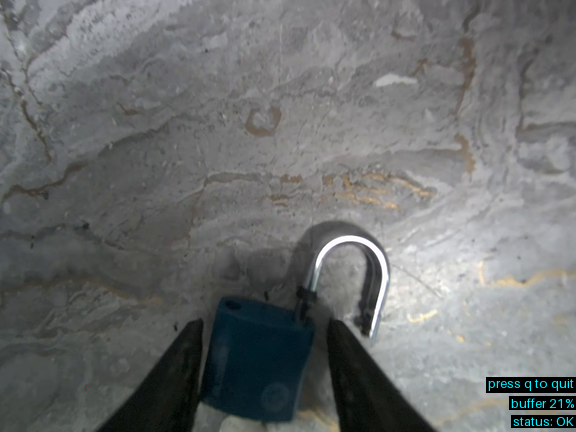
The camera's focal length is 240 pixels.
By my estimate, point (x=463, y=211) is 10 cm from the camera.
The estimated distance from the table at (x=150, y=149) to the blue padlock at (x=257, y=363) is 9 cm.
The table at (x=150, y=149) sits 10 cm from the camera.
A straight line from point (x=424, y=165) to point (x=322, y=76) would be 5 cm long.
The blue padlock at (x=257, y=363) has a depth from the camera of 8 cm.
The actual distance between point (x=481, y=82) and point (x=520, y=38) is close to 2 cm.
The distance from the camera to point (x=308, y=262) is 10 cm.
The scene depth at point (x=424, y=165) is 9 cm.
